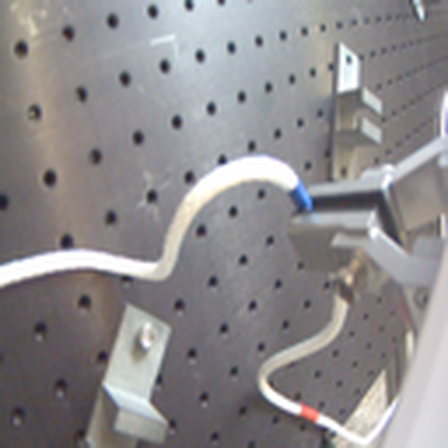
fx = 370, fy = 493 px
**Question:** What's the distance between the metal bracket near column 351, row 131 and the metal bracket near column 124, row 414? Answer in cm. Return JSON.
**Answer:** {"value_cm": 22.1}

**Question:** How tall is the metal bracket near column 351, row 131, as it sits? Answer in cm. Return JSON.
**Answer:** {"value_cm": 2.9}

